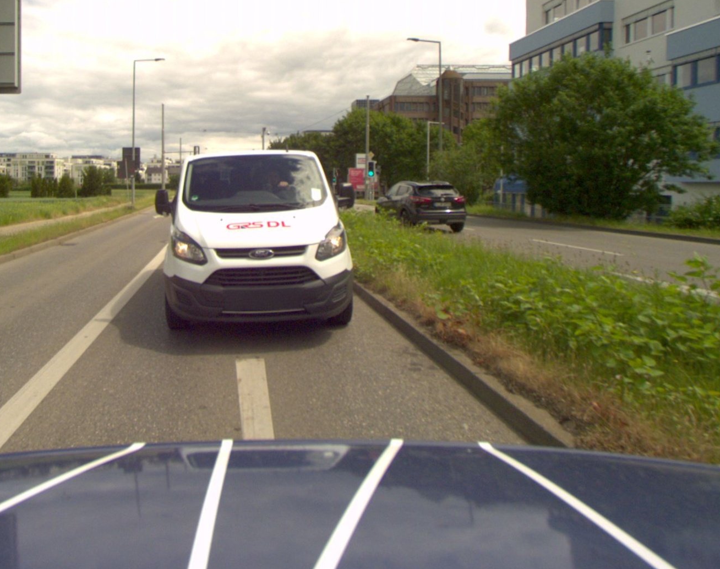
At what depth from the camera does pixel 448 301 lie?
19.6ft

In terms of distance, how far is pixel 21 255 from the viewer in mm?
9946

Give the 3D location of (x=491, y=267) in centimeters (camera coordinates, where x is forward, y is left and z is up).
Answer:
(726, -158, 27)

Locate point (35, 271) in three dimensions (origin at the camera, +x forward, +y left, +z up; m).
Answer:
(8.90, 6.44, 0.11)

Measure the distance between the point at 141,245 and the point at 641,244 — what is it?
12933 mm

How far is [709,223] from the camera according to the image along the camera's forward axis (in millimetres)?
22024

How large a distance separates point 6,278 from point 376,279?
670 cm

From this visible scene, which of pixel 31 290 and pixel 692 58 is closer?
pixel 31 290

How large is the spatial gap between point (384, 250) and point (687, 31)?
96.0 feet

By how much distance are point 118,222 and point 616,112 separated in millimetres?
18458

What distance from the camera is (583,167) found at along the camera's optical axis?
18457 millimetres

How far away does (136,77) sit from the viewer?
29.3 m

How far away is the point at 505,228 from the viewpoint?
63.1 feet

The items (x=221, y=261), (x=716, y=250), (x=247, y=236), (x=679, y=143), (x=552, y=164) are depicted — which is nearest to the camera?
(x=221, y=261)

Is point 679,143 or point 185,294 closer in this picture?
point 185,294

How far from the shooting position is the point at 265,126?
39.6 metres

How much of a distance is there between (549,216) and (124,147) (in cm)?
2511

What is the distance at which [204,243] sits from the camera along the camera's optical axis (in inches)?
179

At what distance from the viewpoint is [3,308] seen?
20.5ft

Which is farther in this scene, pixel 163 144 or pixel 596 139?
pixel 163 144

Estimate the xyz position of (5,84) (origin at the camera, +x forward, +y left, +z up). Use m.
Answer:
(10.33, 8.91, 4.89)

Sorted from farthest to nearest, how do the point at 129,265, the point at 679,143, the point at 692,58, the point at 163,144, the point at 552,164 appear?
the point at 163,144, the point at 692,58, the point at 552,164, the point at 679,143, the point at 129,265

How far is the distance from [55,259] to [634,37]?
3627 centimetres
